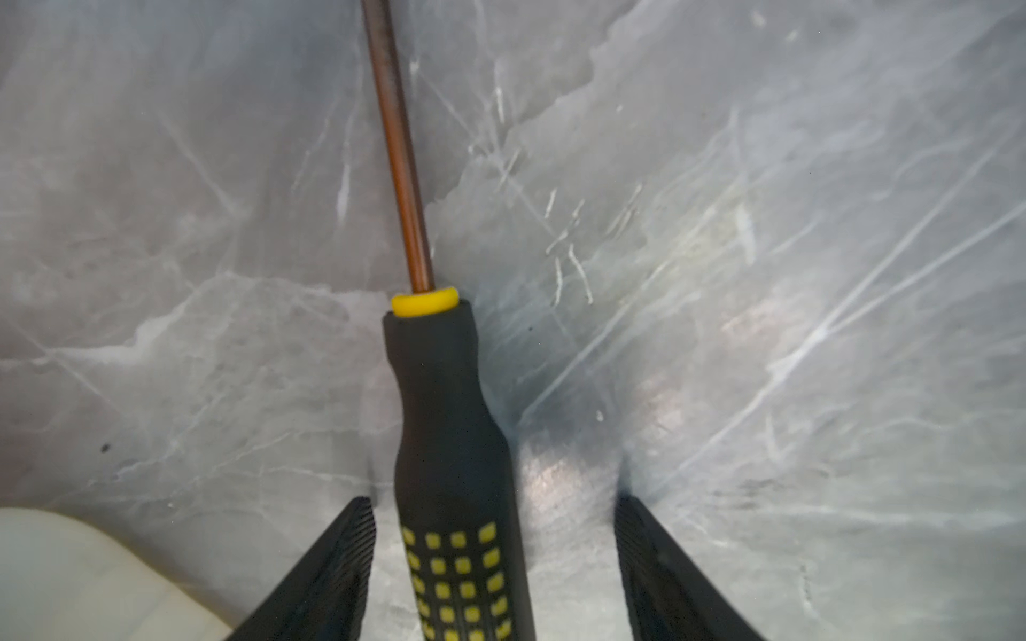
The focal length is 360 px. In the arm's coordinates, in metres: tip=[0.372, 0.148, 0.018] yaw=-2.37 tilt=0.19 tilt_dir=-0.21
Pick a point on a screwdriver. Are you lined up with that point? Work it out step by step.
Screwdriver: at (454, 463)
Where the gripper would land: (498, 516)
Offset right in the picture ≈ -0.006 m
Offset up in the picture ≈ 0.028 m
Picture right, in the arm's axes = (cos(yaw), sin(yaw)) = (cos(-2.37), sin(-2.37)) = (-0.717, -0.697)
Picture up, in the arm's axes = (-sin(yaw), cos(yaw)) = (0.697, -0.717)
Move = offset right × picture right + offset up × picture up = -0.006 × (-0.717, -0.697) + 0.028 × (0.697, -0.717) = (0.024, -0.016) m
New position = tip + move = (0.372, 0.148) + (0.024, -0.016) = (0.396, 0.132) m
Length of the move = √(0.024² + (-0.016)²) = 0.029 m
Lined up (within 0.02 m)? 0.029 ≥ 0.02, so no
